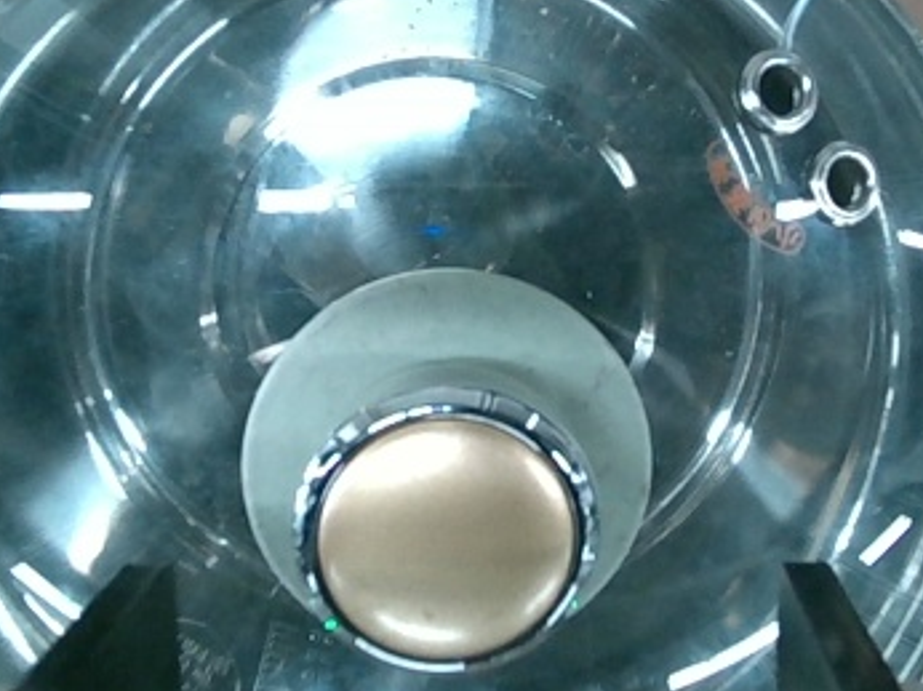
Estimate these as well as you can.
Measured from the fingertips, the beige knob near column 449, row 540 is 18 mm away.
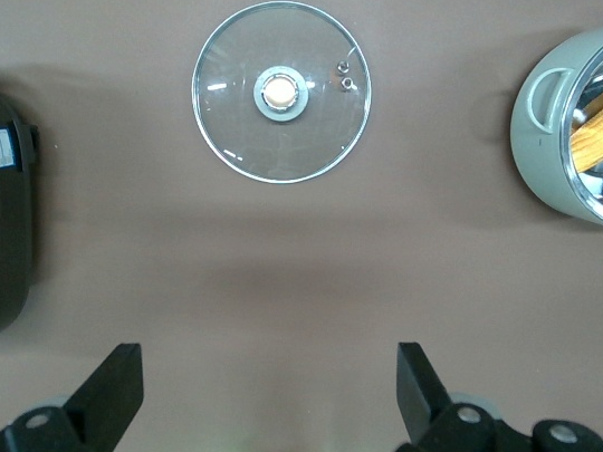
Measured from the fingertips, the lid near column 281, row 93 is 417 mm away.
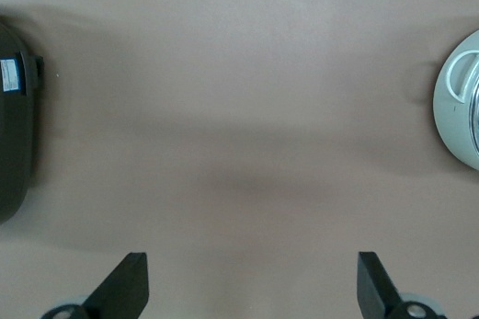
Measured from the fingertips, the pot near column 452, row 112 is 445 mm away.
